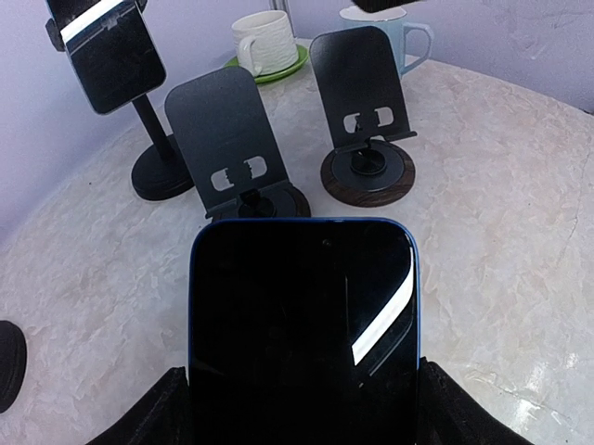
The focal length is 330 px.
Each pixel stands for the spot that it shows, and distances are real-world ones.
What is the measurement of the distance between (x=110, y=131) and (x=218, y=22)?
0.30 metres

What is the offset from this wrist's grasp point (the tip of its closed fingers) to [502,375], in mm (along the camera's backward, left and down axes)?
(-84, -139, 54)

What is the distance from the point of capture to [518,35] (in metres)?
0.39

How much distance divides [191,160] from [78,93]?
357mm

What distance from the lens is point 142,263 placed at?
295 mm

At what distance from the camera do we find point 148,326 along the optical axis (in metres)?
0.25

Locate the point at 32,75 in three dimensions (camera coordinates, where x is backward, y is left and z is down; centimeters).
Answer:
(-33.3, 38.6, -21.5)

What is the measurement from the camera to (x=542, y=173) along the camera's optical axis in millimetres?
280

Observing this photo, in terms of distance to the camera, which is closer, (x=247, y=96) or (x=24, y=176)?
(x=247, y=96)

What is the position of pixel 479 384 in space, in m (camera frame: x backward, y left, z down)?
(-0.179, -0.122, 0.109)

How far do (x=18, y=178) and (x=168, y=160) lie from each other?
0.915ft

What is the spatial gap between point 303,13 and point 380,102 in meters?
0.53

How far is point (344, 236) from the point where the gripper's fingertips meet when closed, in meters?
0.05

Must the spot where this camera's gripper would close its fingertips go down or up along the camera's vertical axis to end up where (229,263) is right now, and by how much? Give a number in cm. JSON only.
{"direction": "up", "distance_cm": 3.9}

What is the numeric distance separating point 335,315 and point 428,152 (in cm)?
28.5

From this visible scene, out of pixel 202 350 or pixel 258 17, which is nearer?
pixel 202 350

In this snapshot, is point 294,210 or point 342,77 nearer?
point 342,77

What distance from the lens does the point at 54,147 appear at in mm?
410

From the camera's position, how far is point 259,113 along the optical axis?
0.23m

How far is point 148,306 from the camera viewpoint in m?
0.26

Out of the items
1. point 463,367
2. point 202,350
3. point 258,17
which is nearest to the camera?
point 202,350

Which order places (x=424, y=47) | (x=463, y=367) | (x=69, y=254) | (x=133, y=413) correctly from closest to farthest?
(x=133, y=413) < (x=463, y=367) < (x=69, y=254) < (x=424, y=47)

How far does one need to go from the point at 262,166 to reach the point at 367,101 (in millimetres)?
101

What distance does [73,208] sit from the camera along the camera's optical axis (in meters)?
0.38

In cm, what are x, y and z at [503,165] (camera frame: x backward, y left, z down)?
(-29.6, -21.7, -6.1)

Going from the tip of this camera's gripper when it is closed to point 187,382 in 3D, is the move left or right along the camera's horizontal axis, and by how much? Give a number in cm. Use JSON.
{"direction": "left", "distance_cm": 3.7}

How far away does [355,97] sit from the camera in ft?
0.82
